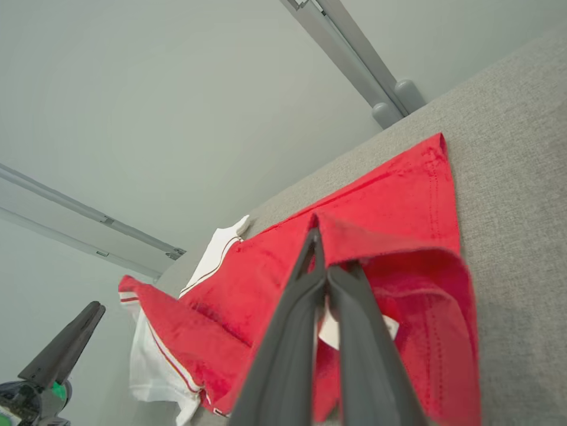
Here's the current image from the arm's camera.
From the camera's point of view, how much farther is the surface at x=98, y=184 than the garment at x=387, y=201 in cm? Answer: About 71.4 cm.
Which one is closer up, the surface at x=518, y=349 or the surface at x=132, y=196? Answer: The surface at x=518, y=349.
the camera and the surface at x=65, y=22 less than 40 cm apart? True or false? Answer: False.
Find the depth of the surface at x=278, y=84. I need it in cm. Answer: About 58.7 cm.
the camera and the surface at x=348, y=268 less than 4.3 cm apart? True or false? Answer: False.
